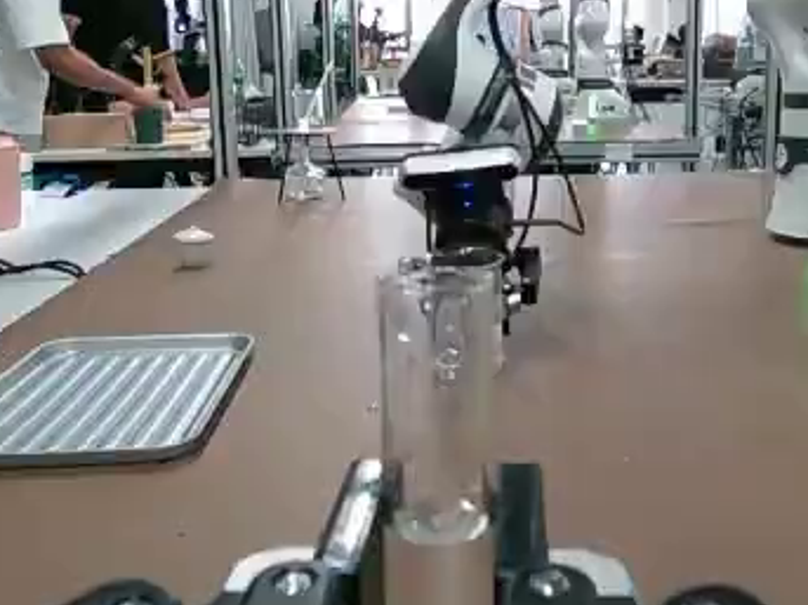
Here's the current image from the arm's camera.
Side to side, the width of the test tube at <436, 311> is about 17 mm.
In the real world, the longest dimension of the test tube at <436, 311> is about 44 mm.
